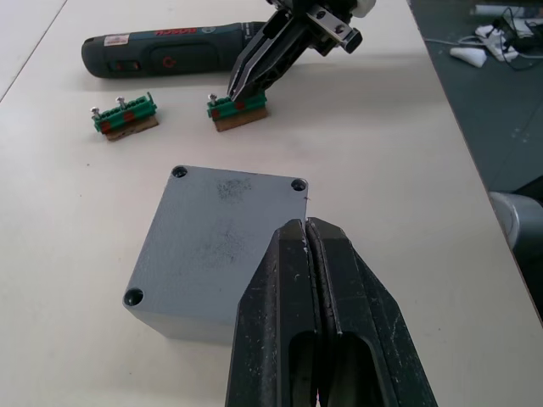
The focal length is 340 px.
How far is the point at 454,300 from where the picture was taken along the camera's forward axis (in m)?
0.18

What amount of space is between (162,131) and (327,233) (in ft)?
0.67

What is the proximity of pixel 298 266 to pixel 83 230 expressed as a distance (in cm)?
17.6

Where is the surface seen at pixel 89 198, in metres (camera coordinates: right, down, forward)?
(-0.118, -0.002, 0.213)

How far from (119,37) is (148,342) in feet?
0.76

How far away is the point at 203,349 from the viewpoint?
161 mm

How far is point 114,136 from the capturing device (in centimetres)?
24.2

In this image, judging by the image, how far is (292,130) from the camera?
0.802 ft

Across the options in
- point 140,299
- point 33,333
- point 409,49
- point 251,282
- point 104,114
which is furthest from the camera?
point 409,49

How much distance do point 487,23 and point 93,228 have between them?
1.77m

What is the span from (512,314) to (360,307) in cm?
16.4

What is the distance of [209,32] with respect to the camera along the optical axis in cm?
25.6

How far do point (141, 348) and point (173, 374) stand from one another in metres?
0.02

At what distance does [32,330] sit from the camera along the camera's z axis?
0.540ft

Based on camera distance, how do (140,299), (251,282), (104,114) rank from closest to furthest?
1. (251,282)
2. (140,299)
3. (104,114)

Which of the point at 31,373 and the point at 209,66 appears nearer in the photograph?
the point at 31,373

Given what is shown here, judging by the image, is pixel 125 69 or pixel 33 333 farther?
pixel 125 69

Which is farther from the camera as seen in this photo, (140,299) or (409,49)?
(409,49)

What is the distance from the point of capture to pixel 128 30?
12.54 inches

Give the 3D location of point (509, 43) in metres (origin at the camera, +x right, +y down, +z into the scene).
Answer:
(0.933, -0.624, 1.284)

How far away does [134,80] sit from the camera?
11.03 inches

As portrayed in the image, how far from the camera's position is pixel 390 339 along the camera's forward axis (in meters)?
0.06

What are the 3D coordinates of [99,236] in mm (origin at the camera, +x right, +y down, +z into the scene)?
(-102, 20, 195)
